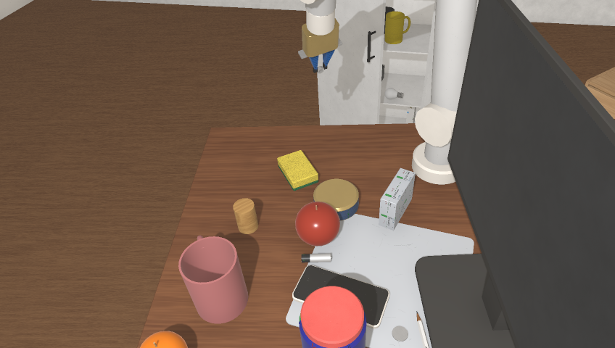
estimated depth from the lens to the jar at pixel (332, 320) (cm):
53.1
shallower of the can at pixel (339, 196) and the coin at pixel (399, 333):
coin
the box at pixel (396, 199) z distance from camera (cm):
76.9
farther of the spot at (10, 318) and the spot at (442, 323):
spot at (10, 318)
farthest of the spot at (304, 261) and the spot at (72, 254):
spot at (72, 254)
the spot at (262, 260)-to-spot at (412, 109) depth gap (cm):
137.7
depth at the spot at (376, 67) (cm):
168.3
